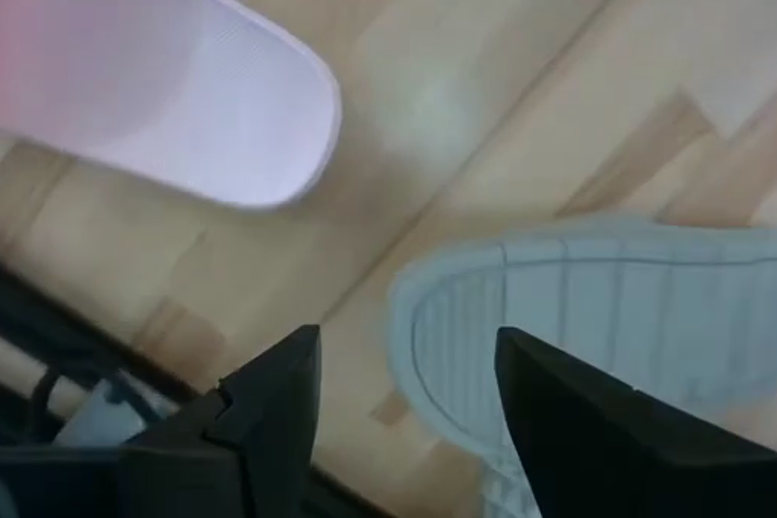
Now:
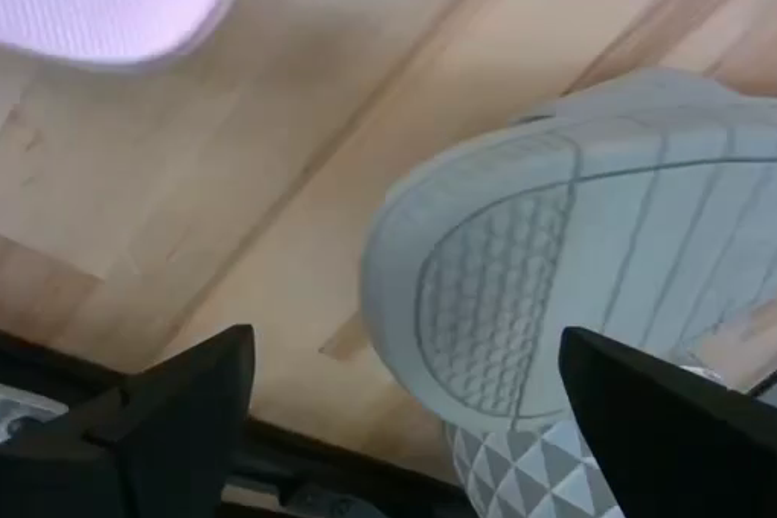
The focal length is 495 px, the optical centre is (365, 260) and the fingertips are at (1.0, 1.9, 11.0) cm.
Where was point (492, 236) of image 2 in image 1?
[456, 300]
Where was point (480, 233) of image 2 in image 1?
[448, 298]
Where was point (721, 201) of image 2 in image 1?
[634, 290]
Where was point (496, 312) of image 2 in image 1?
[466, 352]
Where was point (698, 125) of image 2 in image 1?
[595, 238]
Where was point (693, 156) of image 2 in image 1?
[592, 255]
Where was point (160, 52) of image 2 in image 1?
[286, 199]
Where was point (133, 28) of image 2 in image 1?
[274, 186]
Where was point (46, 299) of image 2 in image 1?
[195, 349]
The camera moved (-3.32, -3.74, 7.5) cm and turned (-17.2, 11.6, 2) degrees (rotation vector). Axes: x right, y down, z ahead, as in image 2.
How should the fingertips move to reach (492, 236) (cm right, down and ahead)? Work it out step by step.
Same point in image 1: (456, 300)
Lens distortion: small
With the camera's turn undone = (456, 300) rotated by (17.2, -11.6, -2) degrees = (354, 148)
Shift in x = 354 - 492 = -138 px
Pixels from centre = 354 - 365 = -11 px
Depth = (focal length * move right - pixels from centre * move ahead) / shift = (495 * (-3.32) - (-11) * 7.5) / (-138) = (-1643.4 - (-82.5)) / (-138) = -1560.9 / (-138) = 11.3 cm
Right of the camera = (x - centre x) * depth / focal length = (492 - 365) * 11.3 / 495 = 2.9 cm
Down from the camera = (y - centre y) * depth / focal length = (236 - 260) * 11.3 / 495 = -0.5 cm
Offset = (right, down, depth) - fingertips = (2.9, -0.5, 11.3) - (1.0, 1.9, 11.0) = (1.9, -2.4, 0.3) cm
If I closed now, would that point be between the fingertips? no
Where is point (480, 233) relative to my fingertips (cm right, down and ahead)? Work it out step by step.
Same point in image 1: (448, 298)
Lens distortion: small
With the camera's turn undone = (448, 298) rotated by (17.2, -11.6, -2) degrees = (346, 146)
Shift in x = 346 - 480 = -134 px
Pixels from centre = 346 - 365 = -19 px
Depth = (focal length * move right - pixels from centre * move ahead) / shift = (495 * (-3.32) - (-19) * 7.5) / (-134) = (-1643.4 - (-142.5)) / (-134) = -1500.9 / (-134) = 11.2 cm
Right of the camera = (x - centre x) * depth / focal length = (480 - 365) * 11.2 / 495 = 2.6 cm
Down from the camera = (y - centre y) * depth / focal length = (233 - 260) * 11.2 / 495 = -0.6 cm
Offset = (right, down, depth) - fingertips = (2.6, -0.6, 11.2) - (1.0, 1.9, 11.0) = (1.6, -2.5, 0.2) cm
If I closed now, would that point be between the fingertips? no
